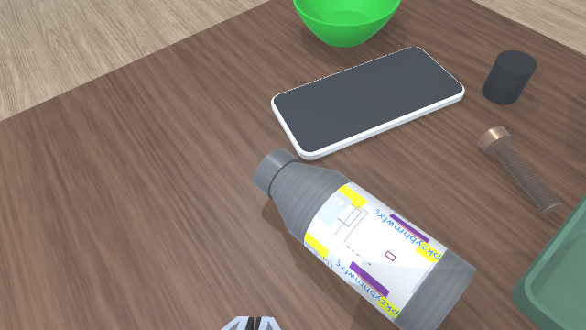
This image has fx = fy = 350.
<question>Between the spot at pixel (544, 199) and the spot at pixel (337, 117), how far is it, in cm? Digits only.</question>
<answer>14.0</answer>
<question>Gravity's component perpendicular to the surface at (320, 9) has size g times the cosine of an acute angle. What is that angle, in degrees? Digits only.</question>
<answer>53</answer>
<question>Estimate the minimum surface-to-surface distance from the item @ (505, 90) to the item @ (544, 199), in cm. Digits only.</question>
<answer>3.7</answer>
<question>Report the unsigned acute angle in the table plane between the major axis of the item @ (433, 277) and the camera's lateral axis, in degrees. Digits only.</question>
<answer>44</answer>
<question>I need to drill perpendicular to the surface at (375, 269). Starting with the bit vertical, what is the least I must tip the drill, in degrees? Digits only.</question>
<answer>41</answer>
